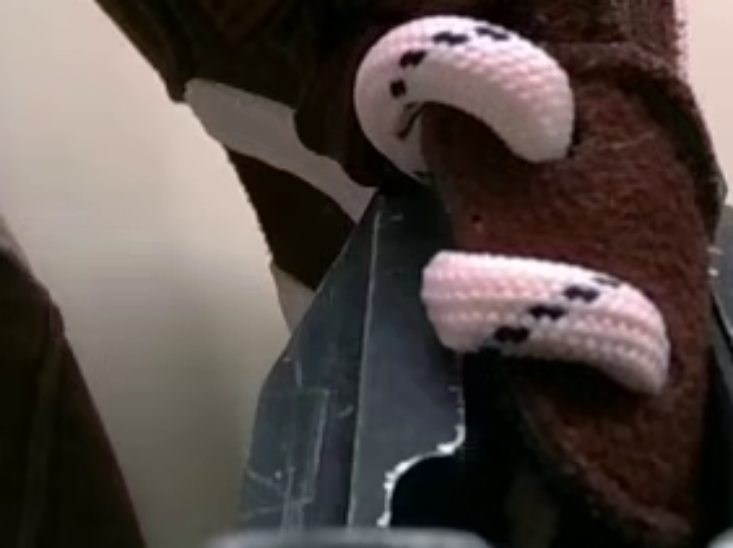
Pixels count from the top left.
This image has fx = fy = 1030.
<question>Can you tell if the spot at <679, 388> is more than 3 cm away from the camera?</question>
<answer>yes</answer>
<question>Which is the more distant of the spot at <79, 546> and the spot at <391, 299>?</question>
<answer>spot at <79, 546></answer>
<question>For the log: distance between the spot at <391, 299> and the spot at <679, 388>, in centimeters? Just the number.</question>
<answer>2.0</answer>
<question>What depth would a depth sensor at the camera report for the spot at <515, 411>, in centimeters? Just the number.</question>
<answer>6.3</answer>
